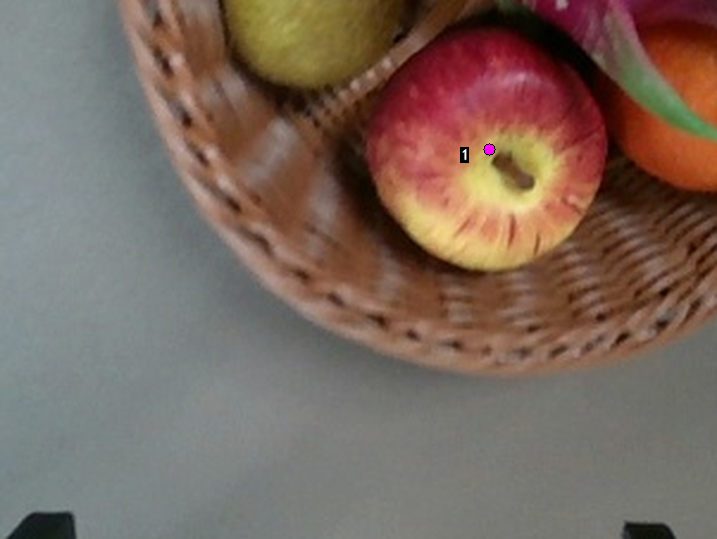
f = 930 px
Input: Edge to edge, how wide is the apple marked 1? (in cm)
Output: approx. 7 cm
